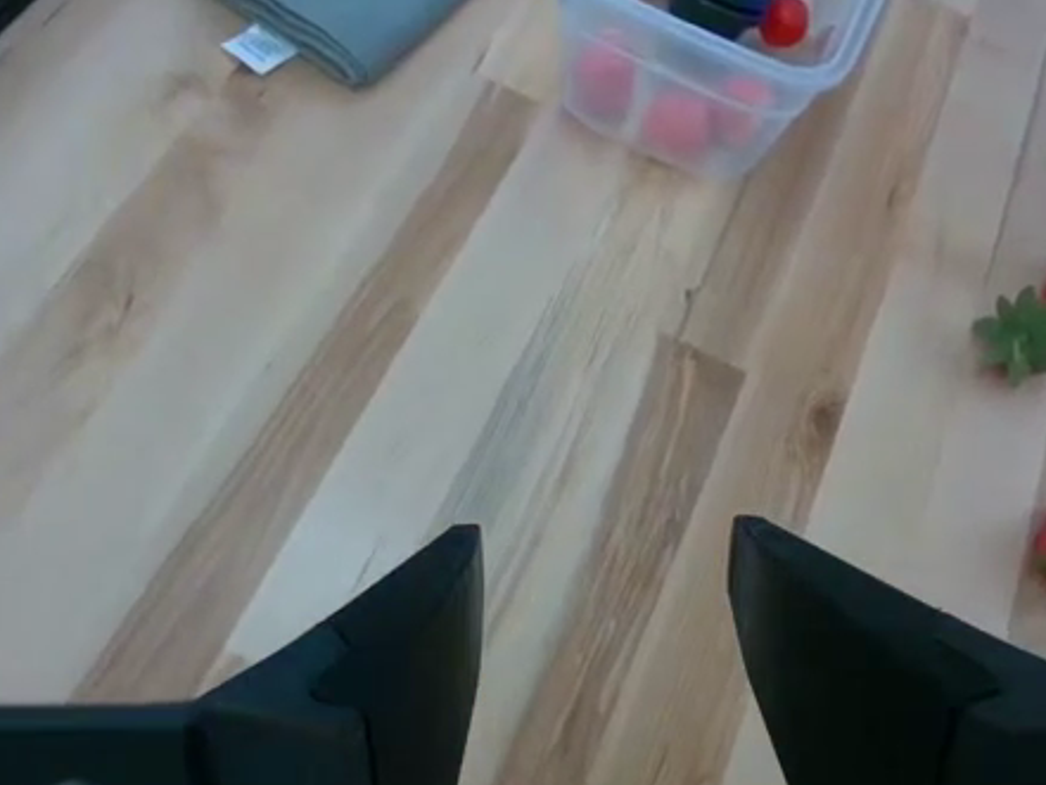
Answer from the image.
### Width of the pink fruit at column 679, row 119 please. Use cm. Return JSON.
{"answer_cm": 2.9}

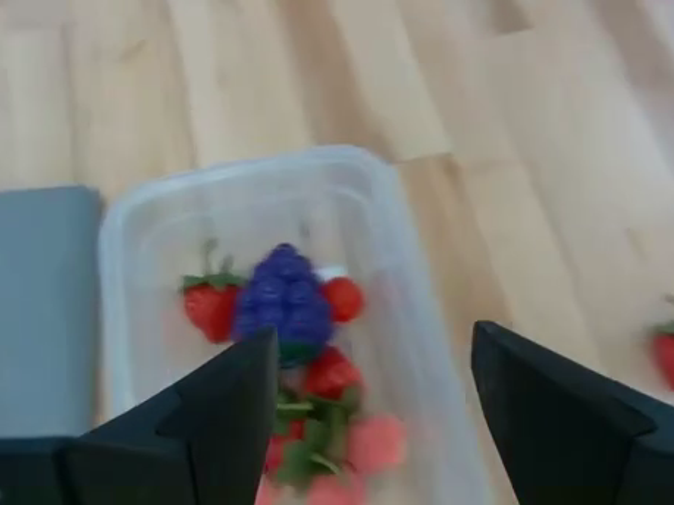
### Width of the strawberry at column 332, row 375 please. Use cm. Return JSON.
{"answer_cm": 2.2}

